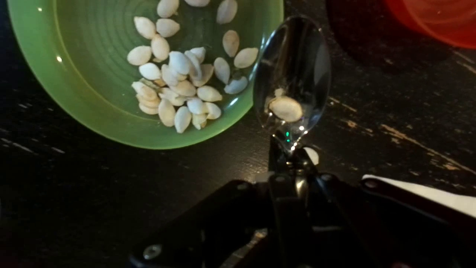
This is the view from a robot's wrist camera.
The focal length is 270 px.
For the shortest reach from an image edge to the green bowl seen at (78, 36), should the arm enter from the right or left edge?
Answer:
Left.
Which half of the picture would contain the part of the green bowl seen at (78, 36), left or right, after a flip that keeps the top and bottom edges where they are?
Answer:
Right.
